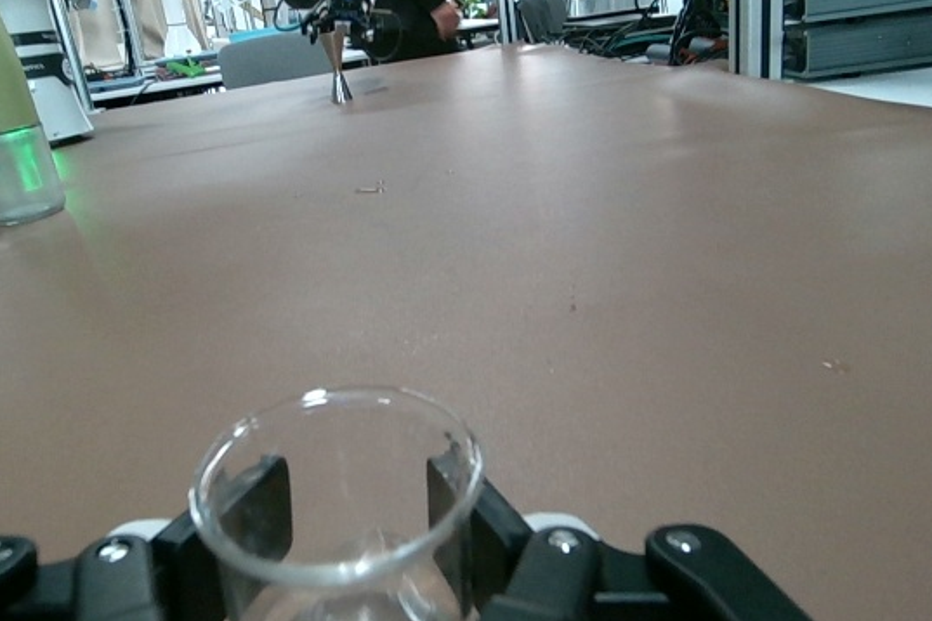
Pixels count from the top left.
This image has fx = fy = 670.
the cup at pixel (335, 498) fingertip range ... 1.3 centimetres
